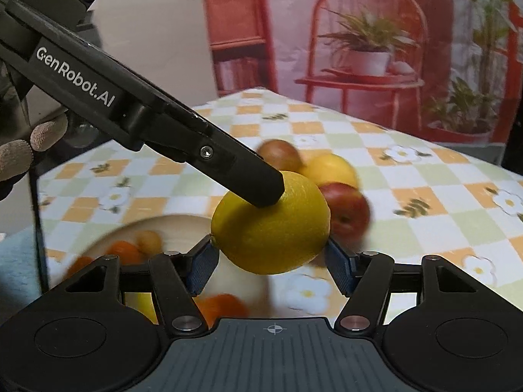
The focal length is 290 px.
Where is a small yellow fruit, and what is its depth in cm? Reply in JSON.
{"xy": [275, 239], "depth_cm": 12.1}
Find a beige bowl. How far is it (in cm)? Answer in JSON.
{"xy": [179, 232], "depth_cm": 27.0}
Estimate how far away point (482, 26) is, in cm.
73.0
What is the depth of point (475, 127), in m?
0.938
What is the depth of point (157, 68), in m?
1.222
